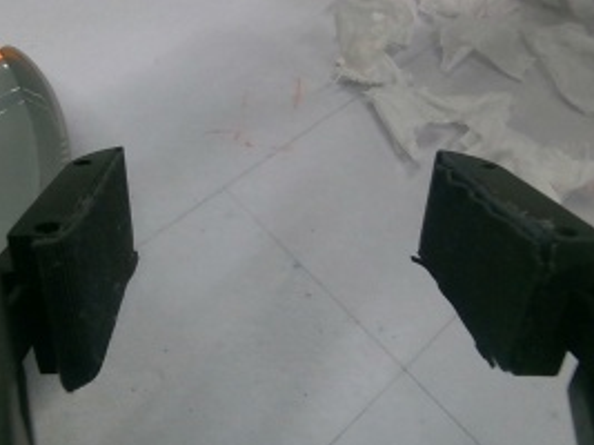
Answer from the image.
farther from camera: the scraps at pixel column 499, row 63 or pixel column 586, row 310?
scraps at pixel column 499, row 63
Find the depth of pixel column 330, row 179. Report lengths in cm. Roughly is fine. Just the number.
19
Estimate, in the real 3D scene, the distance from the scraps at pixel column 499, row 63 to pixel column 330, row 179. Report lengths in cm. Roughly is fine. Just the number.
11
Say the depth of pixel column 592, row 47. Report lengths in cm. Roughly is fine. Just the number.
25
